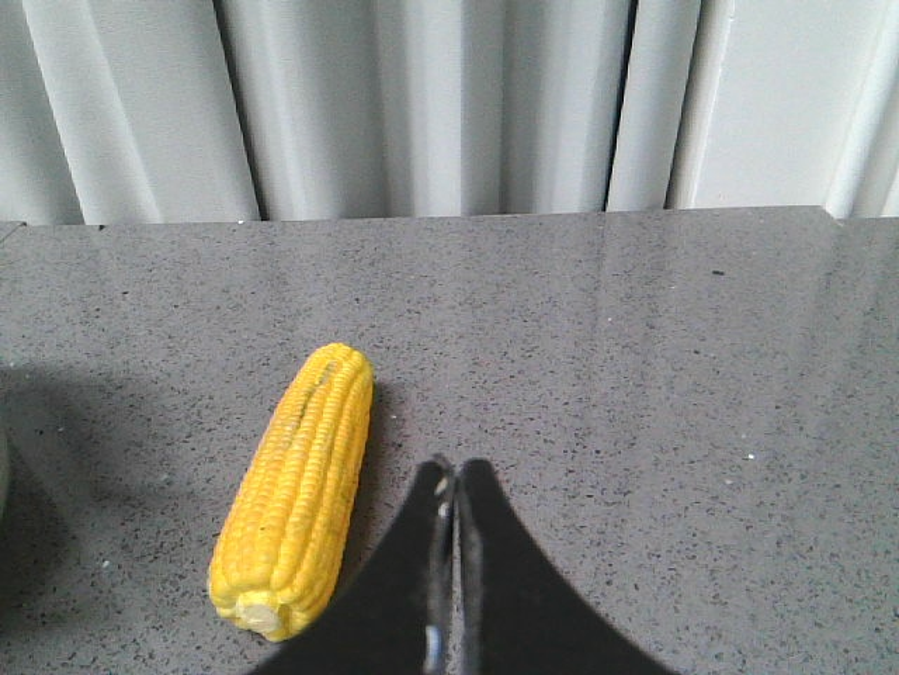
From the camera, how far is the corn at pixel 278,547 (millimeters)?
approx. 261 mm
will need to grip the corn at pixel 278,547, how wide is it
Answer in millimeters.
approx. 46 mm
